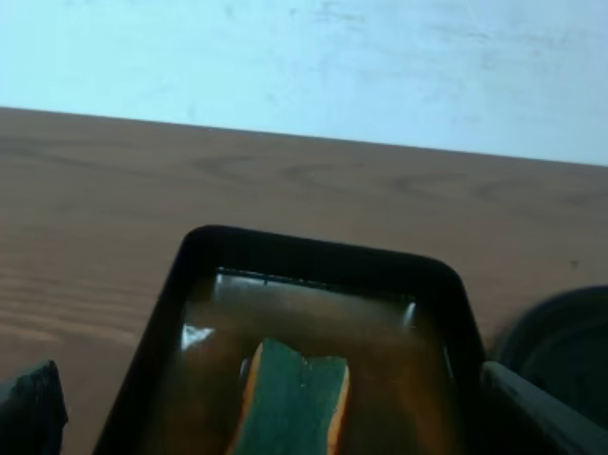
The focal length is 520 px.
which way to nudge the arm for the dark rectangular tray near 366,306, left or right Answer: right
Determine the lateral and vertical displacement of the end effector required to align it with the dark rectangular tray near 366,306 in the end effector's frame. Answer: right: 7.0 cm, down: 15.1 cm
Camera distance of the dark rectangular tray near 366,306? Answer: 36.5 cm
